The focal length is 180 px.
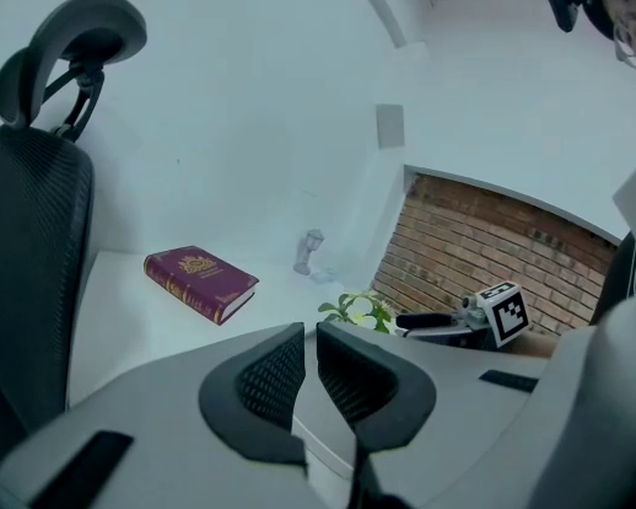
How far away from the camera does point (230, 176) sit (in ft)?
1.471

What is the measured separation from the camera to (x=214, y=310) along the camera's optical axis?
0.987 ft

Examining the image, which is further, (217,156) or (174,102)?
(217,156)

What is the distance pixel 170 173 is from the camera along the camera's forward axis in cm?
33.5

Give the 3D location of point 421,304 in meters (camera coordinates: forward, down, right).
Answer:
(0.925, 0.273, 0.553)

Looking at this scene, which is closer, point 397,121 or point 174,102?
point 174,102

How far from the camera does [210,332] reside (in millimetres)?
284

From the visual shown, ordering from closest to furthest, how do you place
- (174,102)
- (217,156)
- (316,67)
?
(174,102)
(217,156)
(316,67)

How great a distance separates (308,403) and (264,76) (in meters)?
0.720

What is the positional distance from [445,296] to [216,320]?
1.003 meters

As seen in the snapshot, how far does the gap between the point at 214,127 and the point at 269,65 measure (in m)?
0.248

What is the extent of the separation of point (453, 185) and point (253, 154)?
99.2 cm

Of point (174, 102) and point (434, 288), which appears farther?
point (434, 288)

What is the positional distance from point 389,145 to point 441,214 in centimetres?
45.7

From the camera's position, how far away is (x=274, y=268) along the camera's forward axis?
67.1cm

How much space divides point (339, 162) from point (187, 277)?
695mm

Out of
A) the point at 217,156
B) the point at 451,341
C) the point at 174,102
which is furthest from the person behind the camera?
the point at 217,156

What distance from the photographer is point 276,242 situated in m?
0.674

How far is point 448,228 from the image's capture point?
85.9 cm

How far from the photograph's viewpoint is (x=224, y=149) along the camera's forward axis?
1.314ft

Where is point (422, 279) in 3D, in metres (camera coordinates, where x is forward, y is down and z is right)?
(0.931, 0.143, 0.560)

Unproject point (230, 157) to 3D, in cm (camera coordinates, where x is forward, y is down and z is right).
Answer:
(42.4, -25.6, -23.5)

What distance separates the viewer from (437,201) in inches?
35.05
